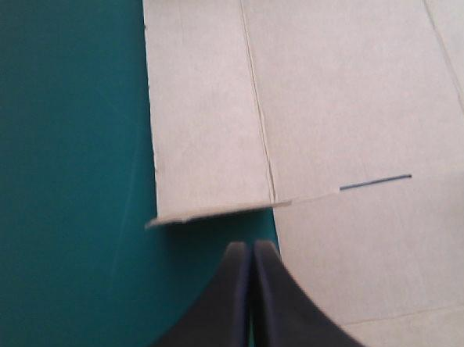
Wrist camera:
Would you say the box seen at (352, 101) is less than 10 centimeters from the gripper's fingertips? no
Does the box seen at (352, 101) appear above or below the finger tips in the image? above
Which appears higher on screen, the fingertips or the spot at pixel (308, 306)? the fingertips
